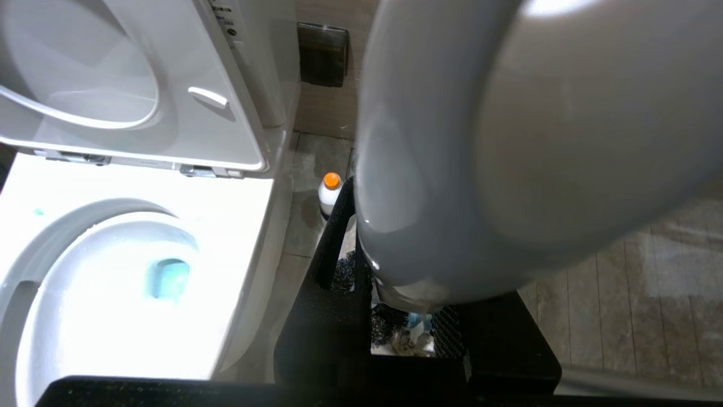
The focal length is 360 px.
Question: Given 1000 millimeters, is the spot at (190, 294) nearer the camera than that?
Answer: yes

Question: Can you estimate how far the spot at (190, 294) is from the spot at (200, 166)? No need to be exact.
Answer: 262 millimeters

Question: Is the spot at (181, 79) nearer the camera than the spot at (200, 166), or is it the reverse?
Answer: the spot at (181, 79)

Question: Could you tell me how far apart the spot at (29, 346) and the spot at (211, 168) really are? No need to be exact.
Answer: 369 millimeters

